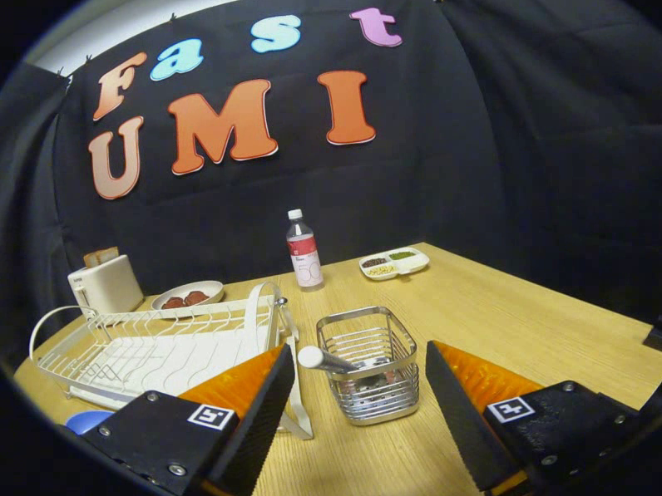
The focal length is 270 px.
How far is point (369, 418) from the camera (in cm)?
17.8
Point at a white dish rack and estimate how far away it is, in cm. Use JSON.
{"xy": [163, 346], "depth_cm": 34.4}
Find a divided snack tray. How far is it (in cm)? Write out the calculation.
Pixel: (394, 262)
Edges: (361, 272), (427, 255)
Span in the image = √((427 − 361)² + (272 − 255)²) = 68 px
Actual span ≈ 15.1 cm
Distance = focal length × actual span / span in the image = 270 × 15.1 / 68 = 60.0 cm
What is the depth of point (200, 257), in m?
0.74
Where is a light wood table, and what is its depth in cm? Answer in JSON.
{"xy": [479, 317], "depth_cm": 33.4}
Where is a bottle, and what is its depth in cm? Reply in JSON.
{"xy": [303, 251], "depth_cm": 54.4}
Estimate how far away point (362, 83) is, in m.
0.75
